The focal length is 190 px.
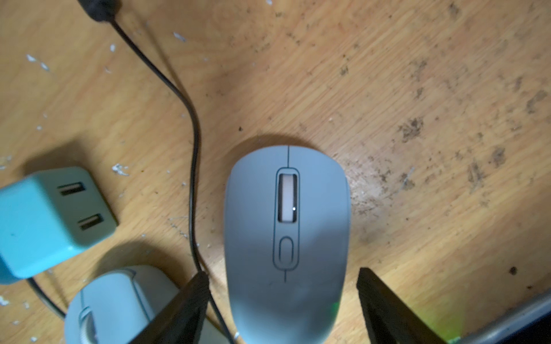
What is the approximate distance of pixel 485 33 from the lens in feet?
0.302

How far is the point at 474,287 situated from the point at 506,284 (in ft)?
0.059

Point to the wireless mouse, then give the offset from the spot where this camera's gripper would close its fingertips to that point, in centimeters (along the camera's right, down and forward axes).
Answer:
(285,232), offset (-0.2, -2.6, -1.3)

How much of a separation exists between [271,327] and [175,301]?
42mm

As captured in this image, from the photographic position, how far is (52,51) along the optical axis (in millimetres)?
100

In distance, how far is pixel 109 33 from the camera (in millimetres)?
97

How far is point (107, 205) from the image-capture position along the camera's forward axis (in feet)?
0.366

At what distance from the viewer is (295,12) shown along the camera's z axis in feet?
0.306

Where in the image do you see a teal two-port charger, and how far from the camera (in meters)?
[50,213], 0.089 meters

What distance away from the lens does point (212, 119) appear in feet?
0.337

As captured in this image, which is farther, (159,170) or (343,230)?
(159,170)

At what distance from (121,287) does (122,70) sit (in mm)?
103

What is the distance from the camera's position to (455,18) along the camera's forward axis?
91 mm

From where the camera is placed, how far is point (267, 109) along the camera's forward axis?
0.101 metres

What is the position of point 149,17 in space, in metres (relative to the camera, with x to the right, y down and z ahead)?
(-0.064, -0.071, 0.096)

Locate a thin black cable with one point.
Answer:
[196, 131]

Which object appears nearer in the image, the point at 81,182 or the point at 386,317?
the point at 386,317

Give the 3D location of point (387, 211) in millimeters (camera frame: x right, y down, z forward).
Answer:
(61, 22, 108)

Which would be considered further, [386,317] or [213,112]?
[213,112]

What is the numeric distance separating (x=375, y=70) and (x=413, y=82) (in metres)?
0.020
